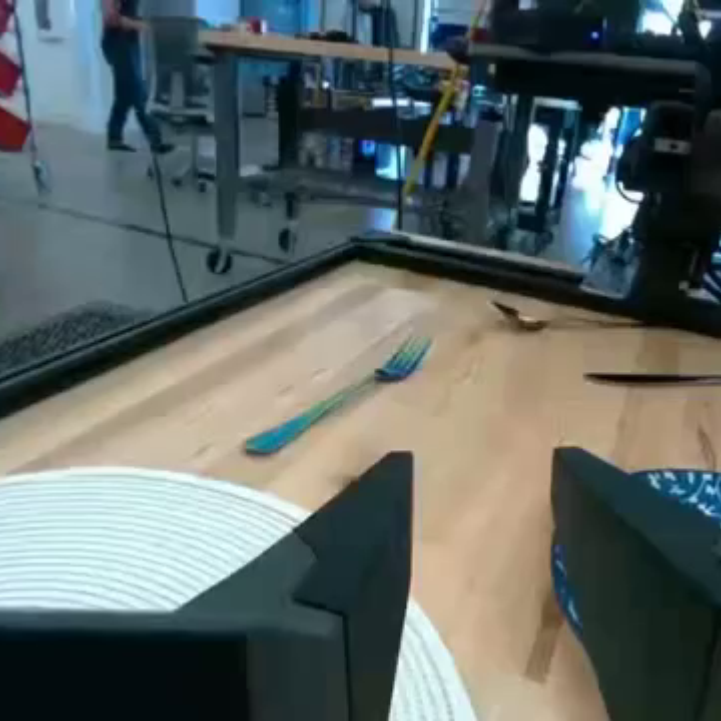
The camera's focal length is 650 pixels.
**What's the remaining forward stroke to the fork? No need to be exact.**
Approximately 0.40m.

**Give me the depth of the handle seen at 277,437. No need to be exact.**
Approximately 0.42m.

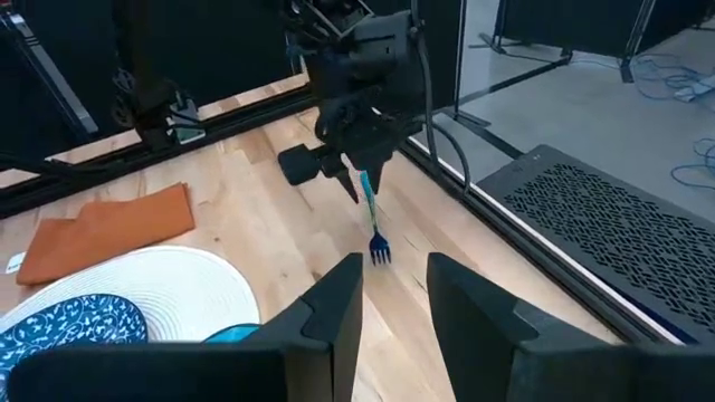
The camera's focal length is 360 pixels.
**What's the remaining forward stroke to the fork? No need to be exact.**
Approximately 0.31m.

